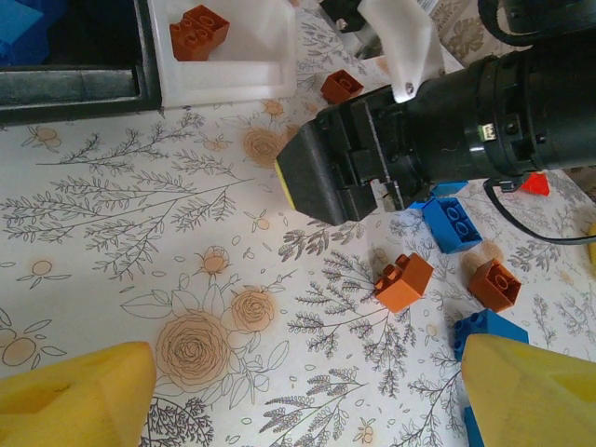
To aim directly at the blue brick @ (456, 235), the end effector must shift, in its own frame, down.
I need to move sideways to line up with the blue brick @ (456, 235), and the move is 13 cm right.
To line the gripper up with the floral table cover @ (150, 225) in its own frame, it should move 10 cm left and 3 cm down.
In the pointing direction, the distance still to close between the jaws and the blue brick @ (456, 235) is 21 cm.
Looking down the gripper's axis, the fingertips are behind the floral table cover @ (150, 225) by 13 cm.
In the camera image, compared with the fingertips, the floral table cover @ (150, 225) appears higher.
